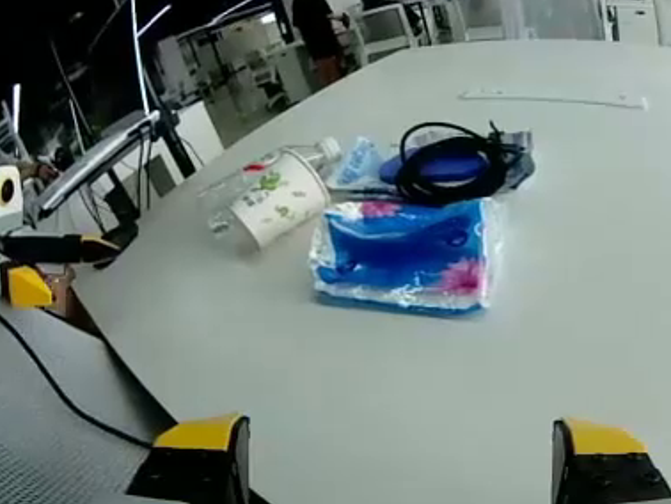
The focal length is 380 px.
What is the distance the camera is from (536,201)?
0.931 feet

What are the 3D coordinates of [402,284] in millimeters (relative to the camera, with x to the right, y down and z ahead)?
(46, 23, 255)

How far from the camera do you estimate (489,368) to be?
187mm

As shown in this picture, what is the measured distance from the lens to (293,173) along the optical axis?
1.153 ft

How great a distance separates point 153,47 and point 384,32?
4004 millimetres

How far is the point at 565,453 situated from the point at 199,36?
6298 millimetres

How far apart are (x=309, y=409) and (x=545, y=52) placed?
35.79 inches

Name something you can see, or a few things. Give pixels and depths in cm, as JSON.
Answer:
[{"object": "tissue pack", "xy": [405, 254], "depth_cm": 26.5}]

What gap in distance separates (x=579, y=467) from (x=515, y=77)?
27.17 inches

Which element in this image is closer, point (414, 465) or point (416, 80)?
point (414, 465)

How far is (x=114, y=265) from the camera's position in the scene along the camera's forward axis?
51.2 centimetres

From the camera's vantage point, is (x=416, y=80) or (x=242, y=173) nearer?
(x=242, y=173)

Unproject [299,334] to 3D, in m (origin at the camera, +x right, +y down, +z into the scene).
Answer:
(-0.027, 0.059, 0.263)

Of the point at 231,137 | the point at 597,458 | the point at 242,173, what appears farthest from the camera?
the point at 231,137

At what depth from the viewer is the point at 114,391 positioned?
0.945 ft

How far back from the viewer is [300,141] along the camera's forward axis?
2.026ft

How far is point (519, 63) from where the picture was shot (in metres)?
0.66

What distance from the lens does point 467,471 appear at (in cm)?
14.7
